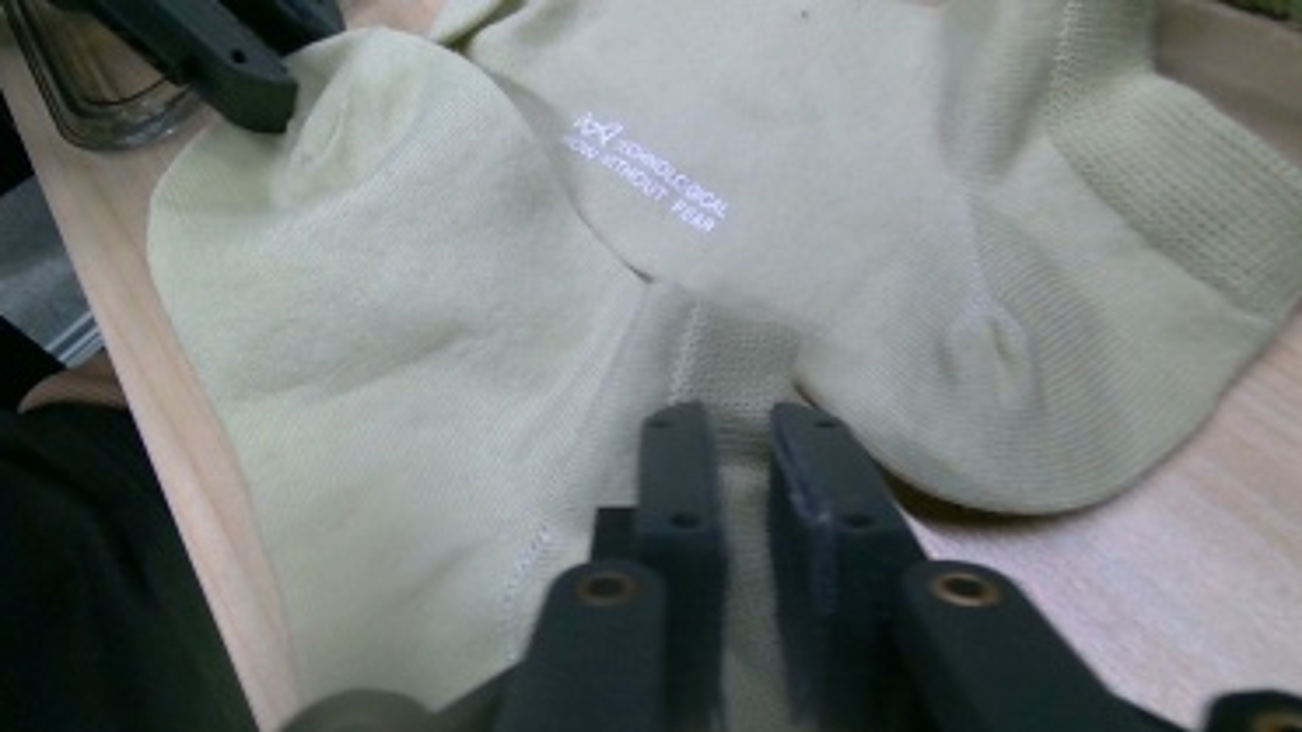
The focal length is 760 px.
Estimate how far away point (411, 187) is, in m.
0.141
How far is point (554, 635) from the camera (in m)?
0.062
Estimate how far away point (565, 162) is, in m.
0.149
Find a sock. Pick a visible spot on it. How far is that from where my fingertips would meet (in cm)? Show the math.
Where the fingertips would meet: at (730, 476), depth ≈ 11.2 cm
Sock: at (439, 355), depth ≈ 12.5 cm
Forward = object depth − fingertip depth = 12.5 − 11.2 = 1.3 cm
Right of the fingertips ≈ -4.7 cm
Down from the fingertips ≈ -1.9 cm
Distance = √(forward² + right² + down²) = √(1.3² + (-4.7)² + (-1.9)²) = 5.2 cm
